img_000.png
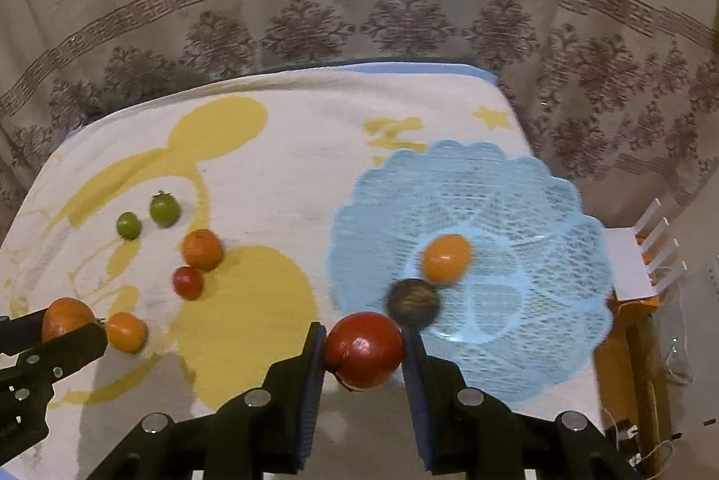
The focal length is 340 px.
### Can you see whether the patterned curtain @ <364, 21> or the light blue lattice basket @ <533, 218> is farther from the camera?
the patterned curtain

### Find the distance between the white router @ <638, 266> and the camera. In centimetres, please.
approx. 71.7 cm

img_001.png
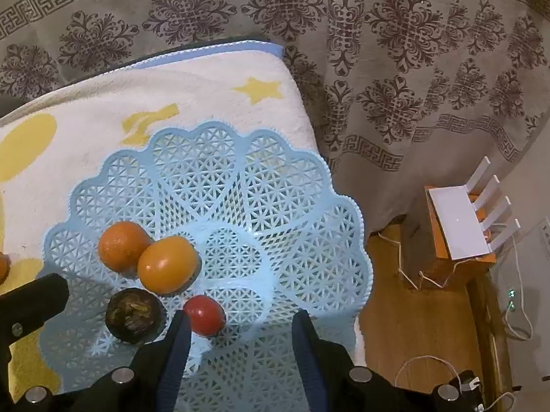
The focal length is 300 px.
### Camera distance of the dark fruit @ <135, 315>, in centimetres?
approx. 18.4 cm

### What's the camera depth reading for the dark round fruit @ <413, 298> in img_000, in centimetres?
approx. 24.0 cm

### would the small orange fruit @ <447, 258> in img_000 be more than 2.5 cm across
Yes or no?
yes

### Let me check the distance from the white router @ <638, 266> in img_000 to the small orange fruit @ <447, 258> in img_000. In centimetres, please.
approx. 84.0 cm

